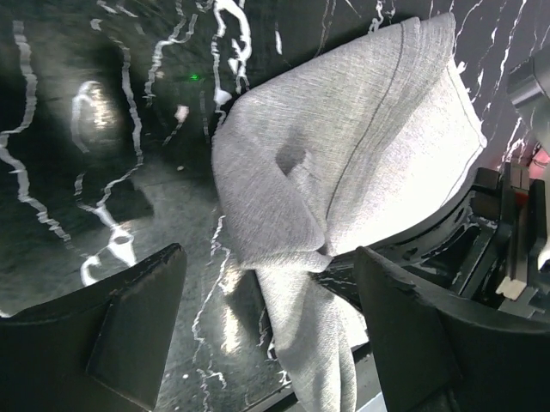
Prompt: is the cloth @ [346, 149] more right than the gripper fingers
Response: Yep.

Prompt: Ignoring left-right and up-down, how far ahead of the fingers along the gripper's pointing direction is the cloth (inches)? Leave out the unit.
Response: 3

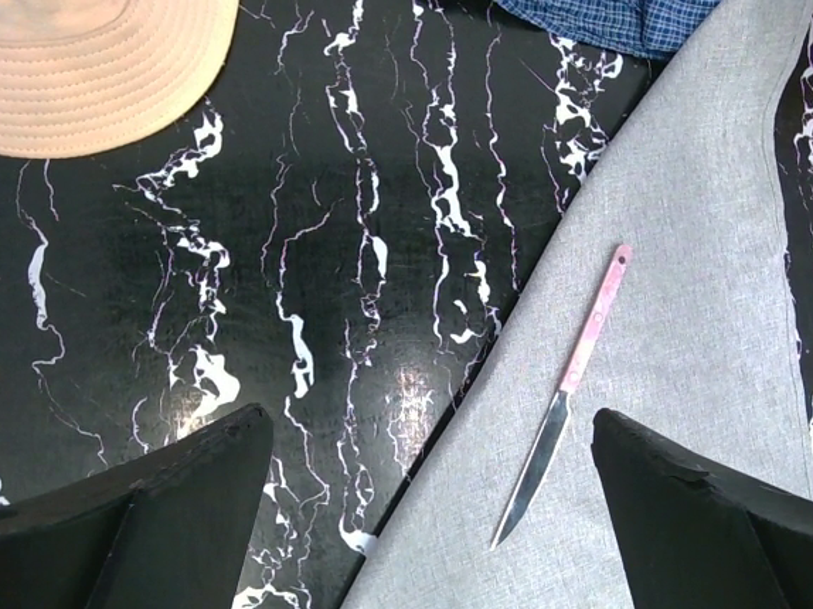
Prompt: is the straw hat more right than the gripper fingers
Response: Nope.

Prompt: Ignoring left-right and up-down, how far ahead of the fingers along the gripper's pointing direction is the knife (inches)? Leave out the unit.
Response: 5

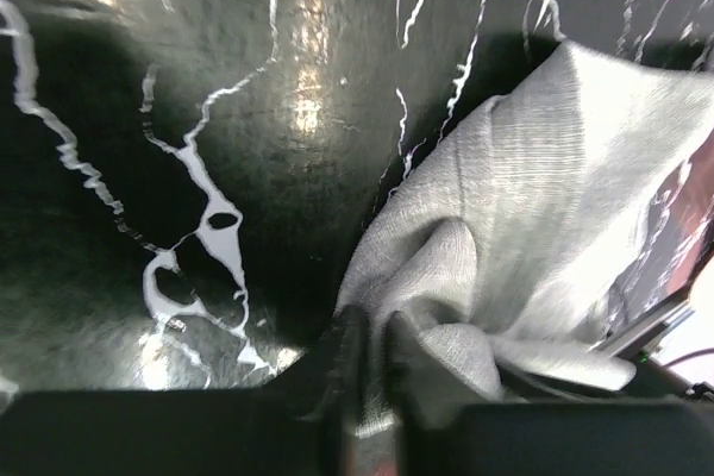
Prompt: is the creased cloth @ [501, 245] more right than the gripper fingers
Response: Yep.

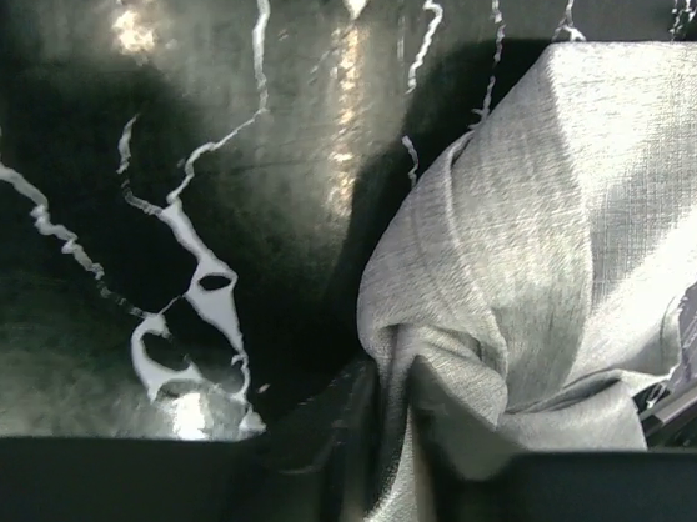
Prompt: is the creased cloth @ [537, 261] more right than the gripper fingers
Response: Yep.

